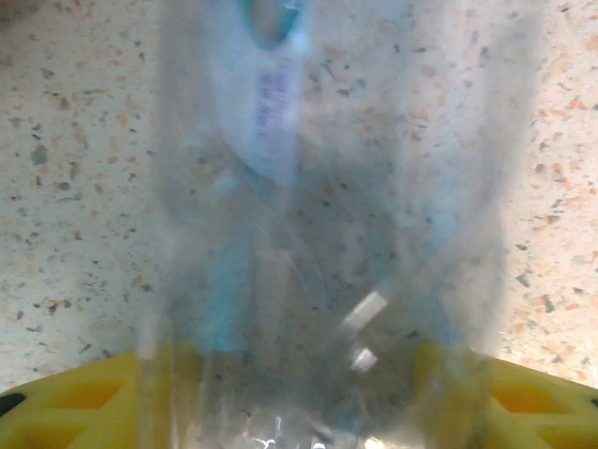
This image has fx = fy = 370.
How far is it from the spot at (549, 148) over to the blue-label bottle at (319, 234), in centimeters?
5.9
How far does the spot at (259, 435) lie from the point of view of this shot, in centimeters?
9.5
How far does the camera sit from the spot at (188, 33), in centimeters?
8.9
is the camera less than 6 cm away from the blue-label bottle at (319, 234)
Nope.
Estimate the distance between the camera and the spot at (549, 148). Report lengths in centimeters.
8.8
